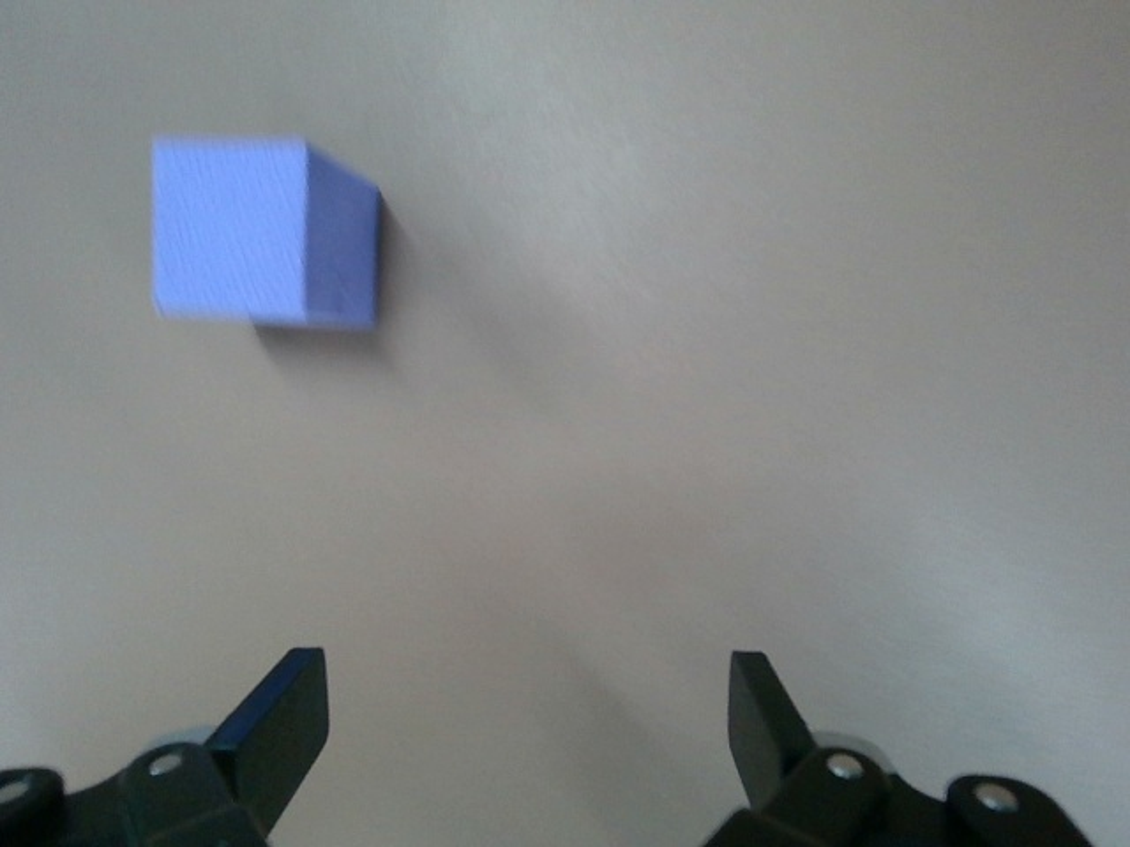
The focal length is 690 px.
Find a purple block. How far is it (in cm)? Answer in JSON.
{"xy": [265, 228], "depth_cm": 24.1}
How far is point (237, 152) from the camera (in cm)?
24.1
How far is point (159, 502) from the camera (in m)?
0.324
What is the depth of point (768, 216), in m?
0.271
